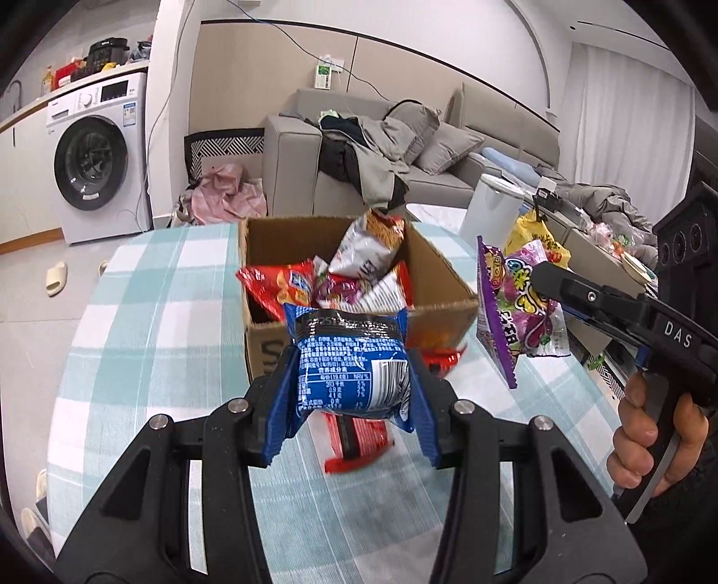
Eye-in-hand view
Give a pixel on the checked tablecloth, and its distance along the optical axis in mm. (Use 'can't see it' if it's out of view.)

<157, 337>, 319 mm

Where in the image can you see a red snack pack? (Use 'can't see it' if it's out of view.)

<359, 436>

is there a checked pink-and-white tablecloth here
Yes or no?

No.

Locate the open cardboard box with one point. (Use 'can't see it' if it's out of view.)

<449, 274>

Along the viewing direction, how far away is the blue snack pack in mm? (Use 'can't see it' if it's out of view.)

I'd estimate 108 mm.

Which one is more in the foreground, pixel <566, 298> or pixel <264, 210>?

Pixel <566, 298> is in front.

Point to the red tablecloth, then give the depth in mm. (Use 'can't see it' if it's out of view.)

can't see it

